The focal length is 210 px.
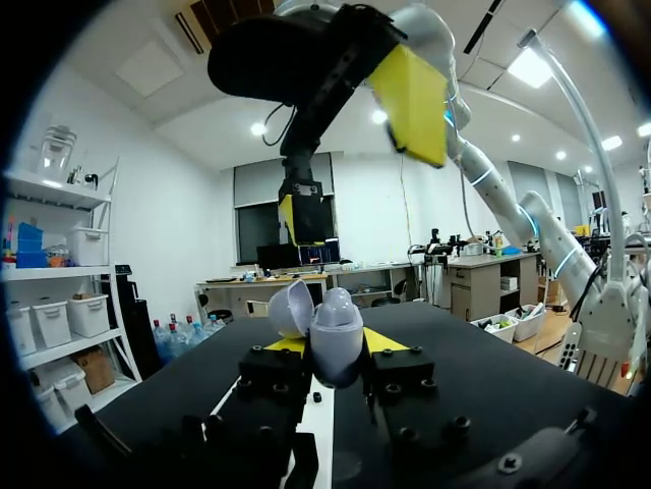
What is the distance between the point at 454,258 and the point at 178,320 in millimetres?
3061

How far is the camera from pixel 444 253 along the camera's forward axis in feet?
6.25

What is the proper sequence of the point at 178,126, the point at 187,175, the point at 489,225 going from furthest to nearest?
the point at 489,225
the point at 187,175
the point at 178,126

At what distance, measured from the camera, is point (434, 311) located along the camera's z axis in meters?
0.56

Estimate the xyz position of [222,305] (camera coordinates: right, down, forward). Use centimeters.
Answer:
(-161.5, 80.3, 268.4)

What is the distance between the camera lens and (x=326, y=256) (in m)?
2.72

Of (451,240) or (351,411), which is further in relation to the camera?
(451,240)

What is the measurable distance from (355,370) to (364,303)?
260.6 cm

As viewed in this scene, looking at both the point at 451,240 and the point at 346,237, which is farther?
the point at 346,237

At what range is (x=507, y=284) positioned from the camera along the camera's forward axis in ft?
5.21

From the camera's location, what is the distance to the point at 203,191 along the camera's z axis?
258.7 cm

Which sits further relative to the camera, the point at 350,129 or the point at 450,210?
the point at 450,210

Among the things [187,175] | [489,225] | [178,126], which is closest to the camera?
[178,126]

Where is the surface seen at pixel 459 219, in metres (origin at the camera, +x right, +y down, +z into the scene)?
(1.884, -0.445, 2.855)

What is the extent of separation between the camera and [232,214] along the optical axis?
3028 mm

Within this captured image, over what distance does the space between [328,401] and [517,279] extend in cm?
228.8

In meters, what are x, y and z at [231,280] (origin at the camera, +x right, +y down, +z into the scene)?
(-1.255, 0.384, 2.354)

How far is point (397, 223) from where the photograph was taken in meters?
2.94

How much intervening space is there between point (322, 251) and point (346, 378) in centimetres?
265.6

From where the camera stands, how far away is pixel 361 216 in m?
2.97

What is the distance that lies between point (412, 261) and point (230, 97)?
2642mm

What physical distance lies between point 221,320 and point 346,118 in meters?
2.48

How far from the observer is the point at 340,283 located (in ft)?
9.11
